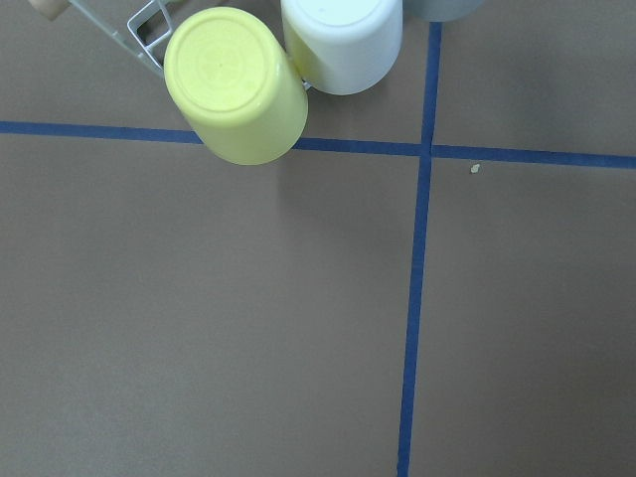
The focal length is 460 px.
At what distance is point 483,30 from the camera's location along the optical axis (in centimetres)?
36.5

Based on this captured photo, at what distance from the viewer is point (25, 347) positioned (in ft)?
1.298

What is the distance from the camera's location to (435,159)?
1.218 feet

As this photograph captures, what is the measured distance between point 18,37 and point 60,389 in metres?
0.300

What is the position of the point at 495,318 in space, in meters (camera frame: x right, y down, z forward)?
(0.143, 0.062, 0.374)

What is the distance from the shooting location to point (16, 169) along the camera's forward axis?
39.0 cm

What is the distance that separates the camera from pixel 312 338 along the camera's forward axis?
382 millimetres

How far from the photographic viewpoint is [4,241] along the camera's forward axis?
15.46 inches

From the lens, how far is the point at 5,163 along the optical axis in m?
0.390

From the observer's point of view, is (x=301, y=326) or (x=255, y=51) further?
(x=301, y=326)

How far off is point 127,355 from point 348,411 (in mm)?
192

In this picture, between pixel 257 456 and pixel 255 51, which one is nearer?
pixel 255 51

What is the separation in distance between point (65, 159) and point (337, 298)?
0.256 metres

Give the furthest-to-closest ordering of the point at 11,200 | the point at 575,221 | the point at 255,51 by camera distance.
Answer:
the point at 11,200 > the point at 575,221 > the point at 255,51

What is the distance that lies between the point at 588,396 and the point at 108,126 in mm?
451

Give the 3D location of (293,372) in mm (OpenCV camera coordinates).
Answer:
(-21, 109, 384)

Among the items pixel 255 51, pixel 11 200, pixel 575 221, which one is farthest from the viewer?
pixel 11 200

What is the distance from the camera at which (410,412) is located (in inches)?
14.99

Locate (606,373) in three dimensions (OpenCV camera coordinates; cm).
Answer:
(23.2, 10.6, 37.0)

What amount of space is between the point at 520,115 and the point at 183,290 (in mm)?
308

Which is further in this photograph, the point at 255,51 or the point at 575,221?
the point at 575,221

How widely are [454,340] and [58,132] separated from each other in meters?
0.371

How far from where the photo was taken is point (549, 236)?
369mm
